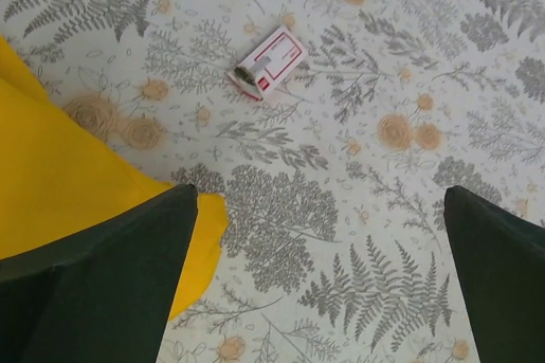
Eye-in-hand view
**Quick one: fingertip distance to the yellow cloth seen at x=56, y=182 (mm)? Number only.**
180

